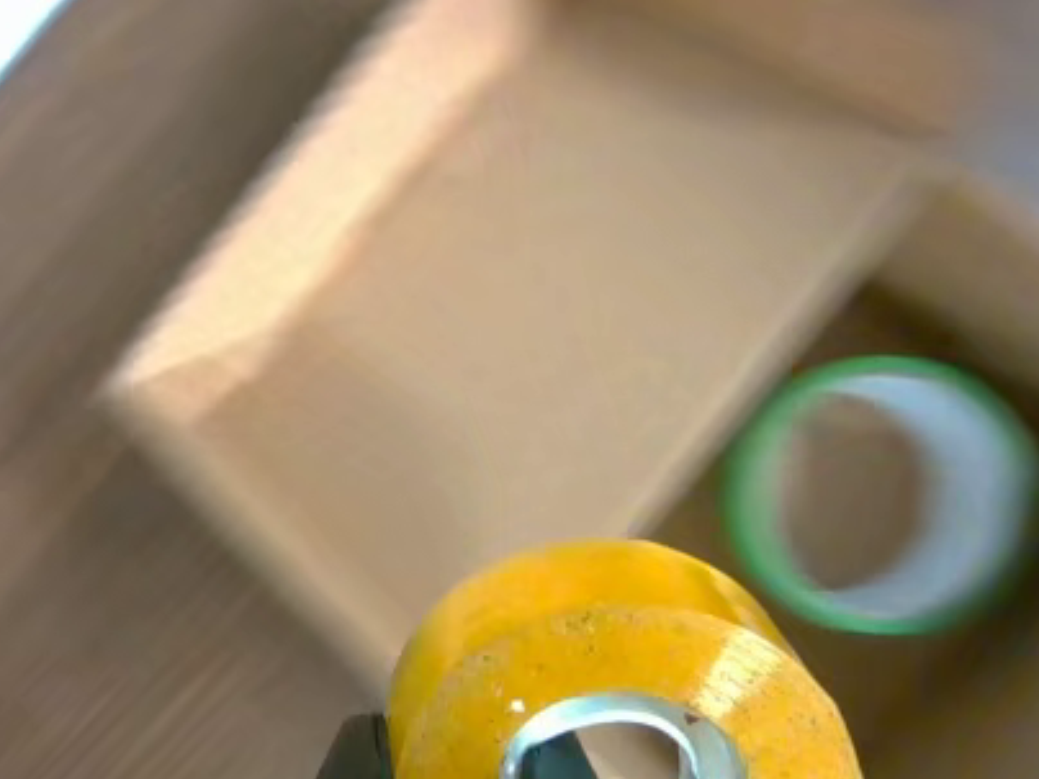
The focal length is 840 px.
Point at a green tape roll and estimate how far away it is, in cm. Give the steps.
Pixel: (963, 554)
Endpoints: (884, 358), (884, 633)
Span in the image = 633 − 358 = 275 px
True span ≈ 9.2 cm
Distance = focal length × true span ÷ span in the image = 840 × 9.2 ÷ 275 = 28.1 cm
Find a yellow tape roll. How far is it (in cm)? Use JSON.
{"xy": [608, 615], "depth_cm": 8.0}
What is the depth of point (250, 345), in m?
0.266
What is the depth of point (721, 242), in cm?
23.6
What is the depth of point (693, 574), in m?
0.090
